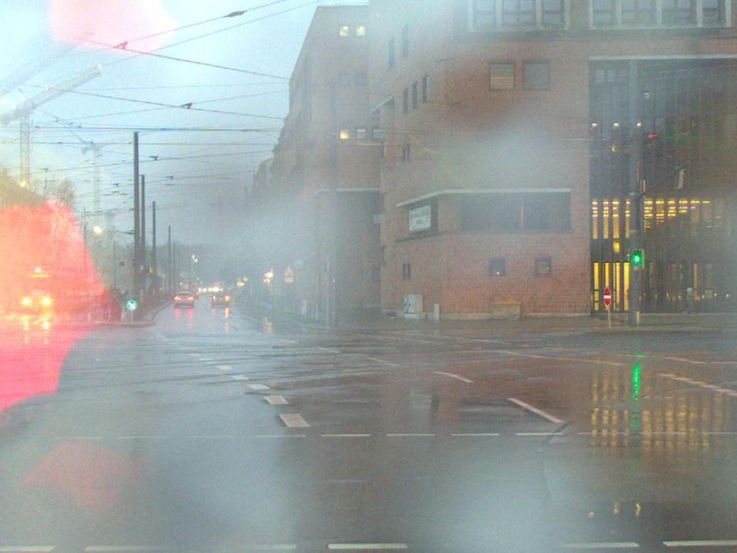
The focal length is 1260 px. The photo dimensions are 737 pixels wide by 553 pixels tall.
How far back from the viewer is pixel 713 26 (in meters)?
64.9

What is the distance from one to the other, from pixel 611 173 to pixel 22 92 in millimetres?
57051

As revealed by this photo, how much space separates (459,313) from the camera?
66209mm

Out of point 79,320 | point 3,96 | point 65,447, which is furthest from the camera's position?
point 79,320

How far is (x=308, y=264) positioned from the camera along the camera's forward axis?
259ft

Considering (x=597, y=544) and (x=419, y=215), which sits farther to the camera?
(x=419, y=215)

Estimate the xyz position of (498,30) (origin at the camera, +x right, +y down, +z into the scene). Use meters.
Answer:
(6.87, -12.40, 66.16)

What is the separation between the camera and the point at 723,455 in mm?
41151

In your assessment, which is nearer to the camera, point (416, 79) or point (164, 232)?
point (164, 232)

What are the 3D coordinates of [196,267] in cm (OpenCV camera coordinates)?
(-773, -41, 5776)

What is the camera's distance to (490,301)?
65996 millimetres

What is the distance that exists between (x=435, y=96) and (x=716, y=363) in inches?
1185

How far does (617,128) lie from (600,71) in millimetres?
6603

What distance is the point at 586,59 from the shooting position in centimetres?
6555

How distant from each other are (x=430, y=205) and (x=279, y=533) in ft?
204

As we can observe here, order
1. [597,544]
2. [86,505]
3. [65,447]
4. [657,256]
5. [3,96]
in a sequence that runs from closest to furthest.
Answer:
1. [597,544]
2. [86,505]
3. [3,96]
4. [65,447]
5. [657,256]

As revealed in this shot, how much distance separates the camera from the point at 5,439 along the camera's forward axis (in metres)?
13.3

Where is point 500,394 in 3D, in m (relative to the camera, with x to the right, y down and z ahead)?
(6.93, 5.93, 66.03)

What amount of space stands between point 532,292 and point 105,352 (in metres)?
22.2

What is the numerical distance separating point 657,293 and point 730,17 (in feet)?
47.3

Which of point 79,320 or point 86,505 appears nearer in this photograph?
point 86,505

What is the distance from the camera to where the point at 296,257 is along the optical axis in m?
78.9

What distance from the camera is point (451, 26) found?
66354 mm
